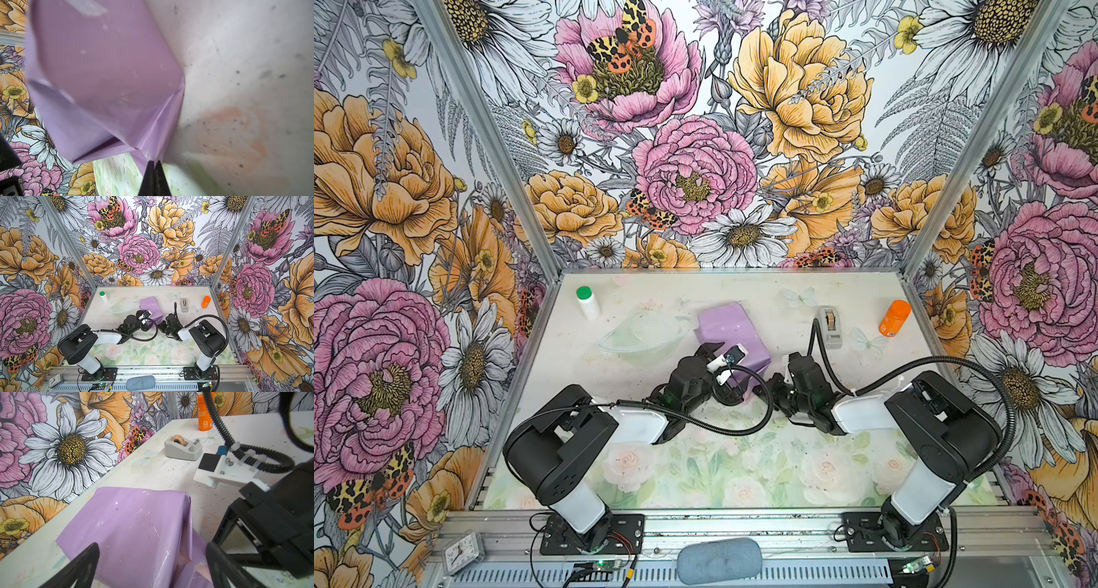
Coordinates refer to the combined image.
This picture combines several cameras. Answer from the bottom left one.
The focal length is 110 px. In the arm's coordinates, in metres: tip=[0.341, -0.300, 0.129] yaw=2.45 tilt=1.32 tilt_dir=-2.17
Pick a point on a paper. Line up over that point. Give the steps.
Paper: pixel (135, 527)
Where the gripper would land: (163, 563)
Error right in the picture ≈ -0.036 m
Error up in the picture ≈ 0.044 m
Picture right, in the arm's axes = (cos(yaw), sin(yaw)) = (cos(2.45), sin(2.45)) = (-0.770, 0.638)
Picture up, in the arm's axes = (-sin(yaw), cos(yaw)) = (-0.638, -0.770)
Move = error right × picture right + error up × picture up = -0.036 × (-0.770, 0.638) + 0.044 × (-0.638, -0.770) = (0.000, -0.057) m
New position = tip + move = (0.341, -0.300) + (0.000, -0.057) = (0.341, -0.357) m
Distance to move = √(0.000² + (-0.057)²) = 0.057 m
Lined up already (within 0.02 m)? 0.057 ≥ 0.02, so no
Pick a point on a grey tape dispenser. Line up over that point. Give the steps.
Grey tape dispenser: pixel (183, 448)
Where the gripper would land: (163, 563)
Error right in the picture ≈ 0.078 m
Error up in the picture ≈ 0.288 m
Picture right, in the arm's axes = (cos(yaw), sin(yaw)) = (cos(2.45), sin(2.45)) = (-0.770, 0.638)
Picture up, in the arm's axes = (-sin(yaw), cos(yaw)) = (-0.638, -0.770)
Move = error right × picture right + error up × picture up = 0.078 × (-0.770, 0.638) + 0.288 × (-0.638, -0.770) = (-0.244, -0.172) m
New position = tip + move = (0.341, -0.300) + (-0.244, -0.172) = (0.097, -0.472) m
Distance to move = √((-0.244)² + (-0.172)²) = 0.299 m
Lined up already (within 0.02 m)? 0.299 ≥ 0.02, so no
